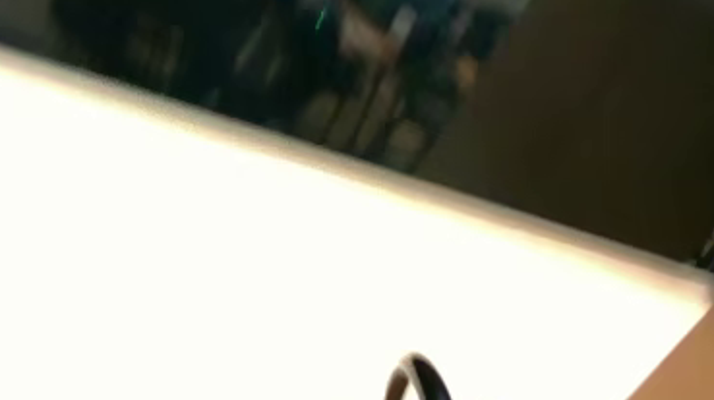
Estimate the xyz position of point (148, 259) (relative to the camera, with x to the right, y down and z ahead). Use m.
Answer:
(-0.183, 0.054, 0.593)

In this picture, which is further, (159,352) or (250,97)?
(159,352)

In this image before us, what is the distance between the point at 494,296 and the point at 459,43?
1.069 ft

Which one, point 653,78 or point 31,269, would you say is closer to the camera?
point 31,269

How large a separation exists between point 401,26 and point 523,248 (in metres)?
0.310

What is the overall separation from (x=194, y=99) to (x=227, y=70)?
0.126ft

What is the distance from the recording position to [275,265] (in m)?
0.638

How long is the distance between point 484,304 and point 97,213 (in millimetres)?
446

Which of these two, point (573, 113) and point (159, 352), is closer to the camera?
point (159, 352)

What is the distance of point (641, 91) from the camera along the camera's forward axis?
70.9cm

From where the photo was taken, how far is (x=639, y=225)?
84.5cm

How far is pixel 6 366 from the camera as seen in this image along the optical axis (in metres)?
0.611

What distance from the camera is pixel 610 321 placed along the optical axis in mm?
886

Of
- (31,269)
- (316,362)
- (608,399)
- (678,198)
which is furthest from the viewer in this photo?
(608,399)

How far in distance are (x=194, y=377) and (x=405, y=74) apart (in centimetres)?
38.7

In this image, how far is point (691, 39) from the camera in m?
0.687

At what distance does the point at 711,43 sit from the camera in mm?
699

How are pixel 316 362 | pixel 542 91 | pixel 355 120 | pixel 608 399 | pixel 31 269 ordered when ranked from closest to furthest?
1. pixel 31 269
2. pixel 355 120
3. pixel 542 91
4. pixel 316 362
5. pixel 608 399

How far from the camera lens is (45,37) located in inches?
20.22

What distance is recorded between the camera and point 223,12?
0.537m

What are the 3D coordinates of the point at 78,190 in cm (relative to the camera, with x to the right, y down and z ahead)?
(-21.9, -0.7, 53.9)

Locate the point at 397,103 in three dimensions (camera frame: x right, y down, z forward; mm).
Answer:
(42, -96, 629)

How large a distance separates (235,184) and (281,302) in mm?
154
